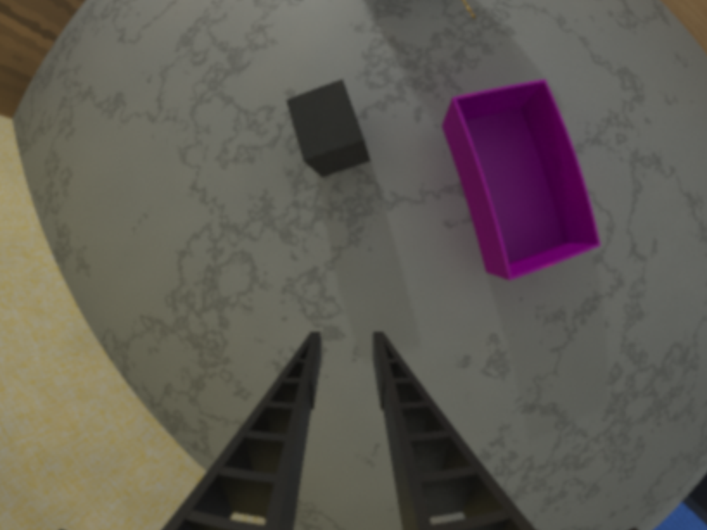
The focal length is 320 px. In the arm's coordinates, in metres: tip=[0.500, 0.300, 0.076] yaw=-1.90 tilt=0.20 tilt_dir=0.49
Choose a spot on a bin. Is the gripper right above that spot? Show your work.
Bin: at (519, 178)
Going straight down, the gripper lands at: (368, 297)
Gap right in the picture ≈ 0.134 m
Gap up in the picture ≈ 0.103 m
Picture right, in the arm's axes = (cos(yaw), sin(yaw)) = (cos(-1.90), sin(-1.90)) = (-0.323, -0.946)
Picture up, in the arm's axes = (-sin(yaw), cos(yaw)) = (0.946, -0.323)
Move = gap right × picture right + gap up × picture up = 0.134 × (-0.323, -0.946) + 0.103 × (0.946, -0.323) = (0.054, -0.160) m
New position = tip + move = (0.500, 0.300) + (0.054, -0.160) = (0.554, 0.140) m
Length of the move = √(0.054² + (-0.160)²) = 0.169 m
Lined up (within 0.02 m)? 0.169 ≥ 0.02, so no
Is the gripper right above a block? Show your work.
Block: at (327, 130)
Going straight down, the gripper lands at: (368, 297)
Gap right in the picture ≈ -0.024 m
Gap up in the picture ≈ 0.126 m
Picture right, in the arm's axes = (cos(yaw), sin(yaw)) = (cos(-1.90), sin(-1.90)) = (-0.323, -0.946)
Picture up, in the arm's axes = (-sin(yaw), cos(yaw)) = (0.946, -0.323)
Move = gap right × picture right + gap up × picture up = -0.024 × (-0.323, -0.946) + 0.126 × (0.946, -0.323) = (0.127, -0.018) m
New position = tip + move = (0.500, 0.300) + (0.127, -0.018) = (0.627, 0.282) m
Length of the move = √(0.127² + (-0.018)²) = 0.128 m
Lined up (within 0.02 m)? 0.128 ≥ 0.02, so no
